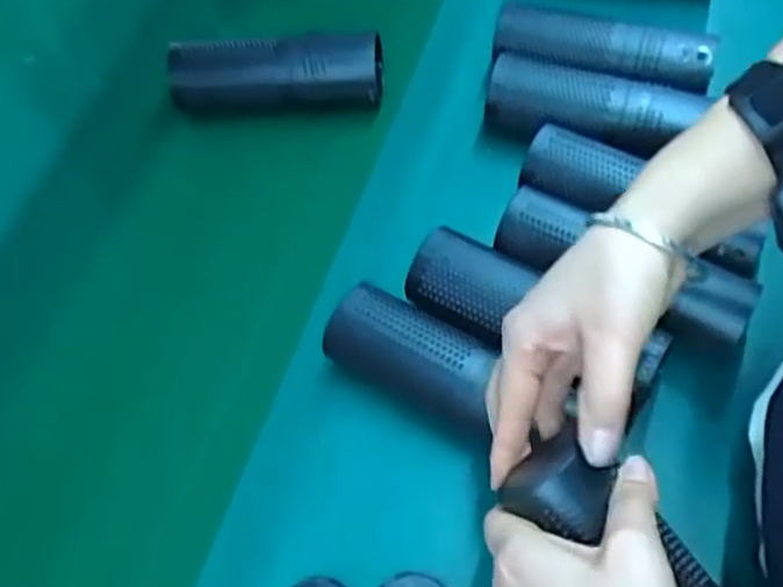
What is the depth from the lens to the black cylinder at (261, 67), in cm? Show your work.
Edges: (168, 76), (383, 68)
True size across the line of sight ≈ 16.9 cm
Size in pixels = √((383 - 168)² + (76 - 68)²) = 215 px
Focal length ≈ 800 px
Distance from the camera = focal length · true size / size in pixels = 800 · 16.9 / 215 = 62.9 cm
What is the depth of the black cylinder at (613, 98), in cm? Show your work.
Edges: (489, 76), (697, 119)
True size across the line of sight ≈ 15.6 cm
Size in pixels = √((697 - 489)² + (119 - 76)²) = 212 px
Distance from the camera = focal length · true size / size in pixels = 800 · 15.6 / 212 = 58.9 cm
